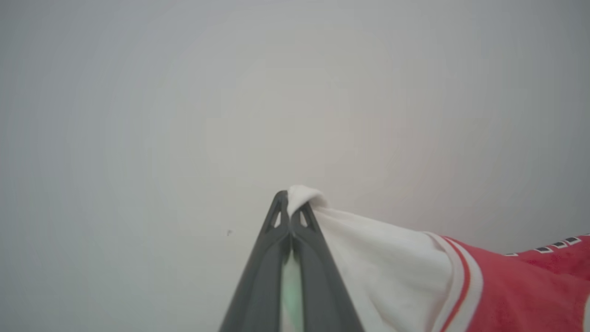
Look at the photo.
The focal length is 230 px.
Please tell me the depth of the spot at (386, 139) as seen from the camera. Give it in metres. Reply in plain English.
That's 0.382 meters.
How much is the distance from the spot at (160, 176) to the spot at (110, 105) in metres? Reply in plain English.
The distance is about 0.128 meters.
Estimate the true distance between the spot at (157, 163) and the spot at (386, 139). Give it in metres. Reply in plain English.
0.369 meters
